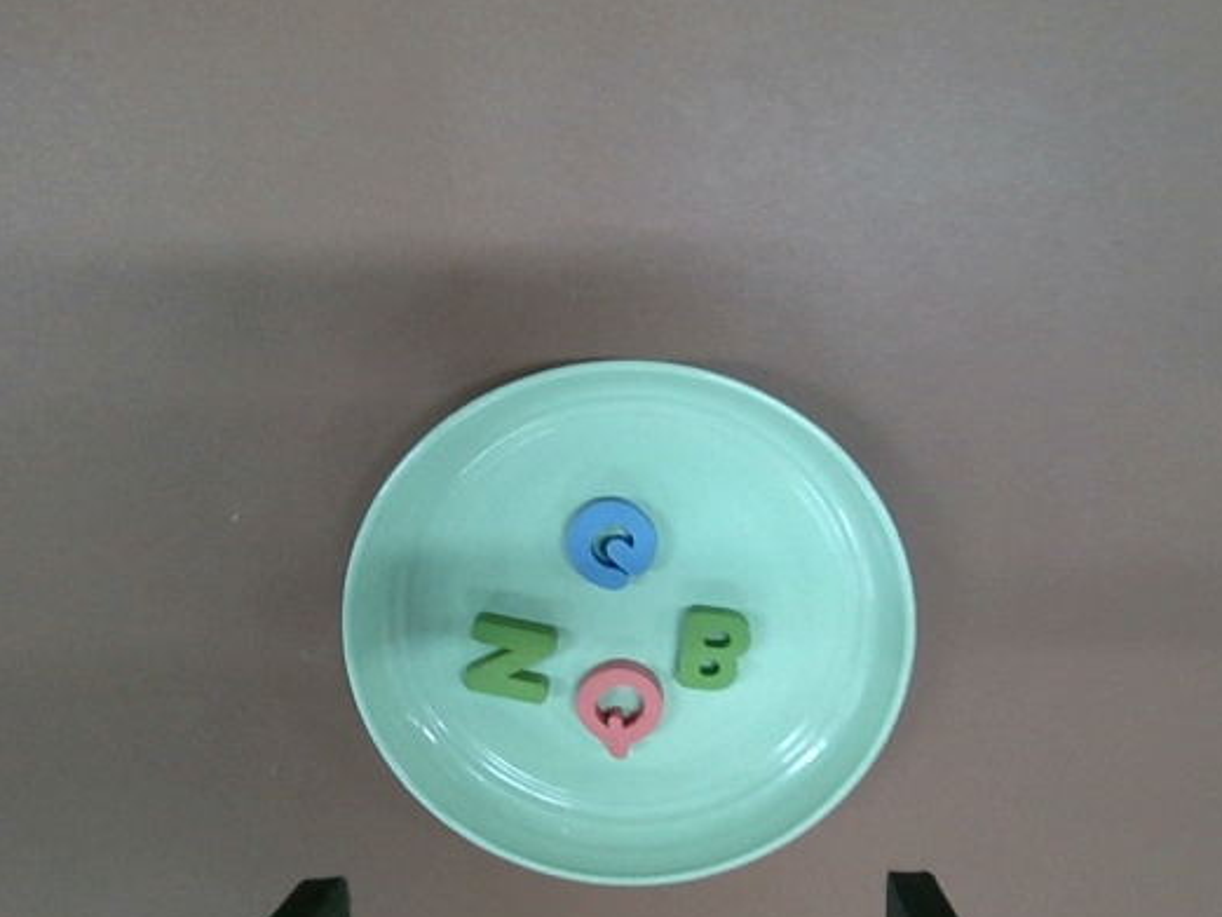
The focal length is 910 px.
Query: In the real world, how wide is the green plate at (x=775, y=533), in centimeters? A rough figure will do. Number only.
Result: 20
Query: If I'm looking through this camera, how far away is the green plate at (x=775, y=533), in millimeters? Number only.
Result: 323
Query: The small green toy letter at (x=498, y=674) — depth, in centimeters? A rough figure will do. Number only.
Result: 33
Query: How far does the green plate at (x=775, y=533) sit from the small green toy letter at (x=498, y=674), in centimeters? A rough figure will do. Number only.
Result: 11
